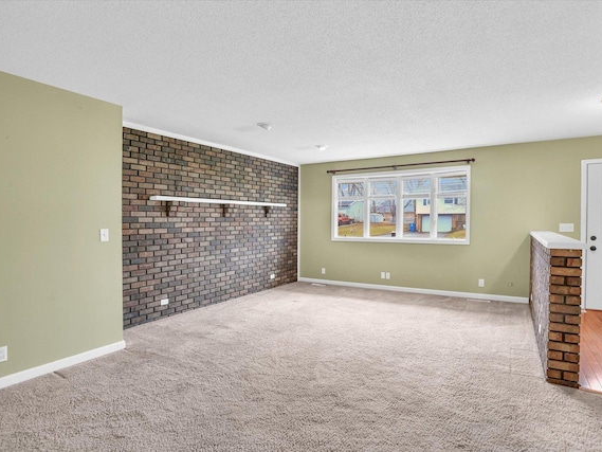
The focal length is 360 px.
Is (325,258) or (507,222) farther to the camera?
(325,258)

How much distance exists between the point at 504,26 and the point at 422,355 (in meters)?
2.68

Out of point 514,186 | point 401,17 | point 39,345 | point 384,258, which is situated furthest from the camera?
point 384,258

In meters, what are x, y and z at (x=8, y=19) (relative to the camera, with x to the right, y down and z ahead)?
(-1.64, -1.16, 2.05)

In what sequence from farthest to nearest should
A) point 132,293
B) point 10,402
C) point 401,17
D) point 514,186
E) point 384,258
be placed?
point 384,258, point 514,186, point 132,293, point 10,402, point 401,17

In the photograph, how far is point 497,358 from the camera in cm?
322

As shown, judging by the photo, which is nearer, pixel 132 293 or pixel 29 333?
pixel 29 333

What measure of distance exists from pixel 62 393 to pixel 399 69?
3422mm

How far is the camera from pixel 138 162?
430 cm

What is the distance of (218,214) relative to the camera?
5.43 metres

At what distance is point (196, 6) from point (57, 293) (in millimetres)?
2574

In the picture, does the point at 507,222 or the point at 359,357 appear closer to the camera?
the point at 359,357

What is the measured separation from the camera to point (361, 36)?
2.18 metres

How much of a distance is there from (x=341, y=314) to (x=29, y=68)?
158 inches

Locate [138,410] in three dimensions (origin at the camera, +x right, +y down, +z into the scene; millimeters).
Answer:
(-1077, 1219, 2396)

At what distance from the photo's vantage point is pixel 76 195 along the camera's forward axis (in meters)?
3.19

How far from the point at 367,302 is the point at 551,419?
10.6ft

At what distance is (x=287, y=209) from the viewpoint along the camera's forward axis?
6.94 metres

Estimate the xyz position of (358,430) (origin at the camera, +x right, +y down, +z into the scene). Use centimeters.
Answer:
(34, 123, 214)

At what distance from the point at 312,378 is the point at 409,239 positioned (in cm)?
384

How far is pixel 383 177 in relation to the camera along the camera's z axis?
643cm

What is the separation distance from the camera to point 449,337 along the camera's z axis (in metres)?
3.80

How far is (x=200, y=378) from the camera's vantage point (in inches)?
113
